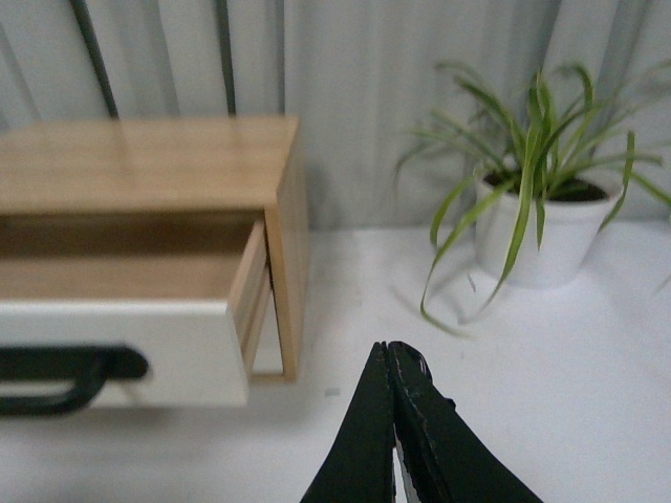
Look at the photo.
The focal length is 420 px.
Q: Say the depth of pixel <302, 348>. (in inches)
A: 19.1 in
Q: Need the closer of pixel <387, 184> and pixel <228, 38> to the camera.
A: pixel <228, 38>
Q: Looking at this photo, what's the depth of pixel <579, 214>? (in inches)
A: 19.5 in
